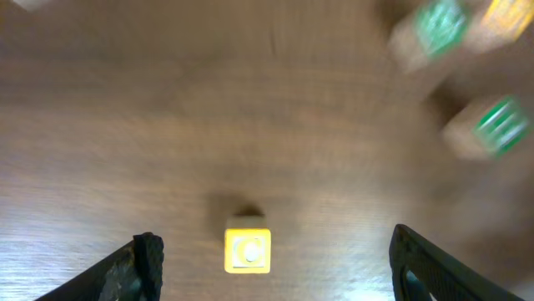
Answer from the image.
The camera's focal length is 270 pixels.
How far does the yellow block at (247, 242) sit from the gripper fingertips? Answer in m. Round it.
0.08 meters
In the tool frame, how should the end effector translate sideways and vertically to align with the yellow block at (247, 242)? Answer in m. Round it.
0.01 meters to the left and 0.06 meters down
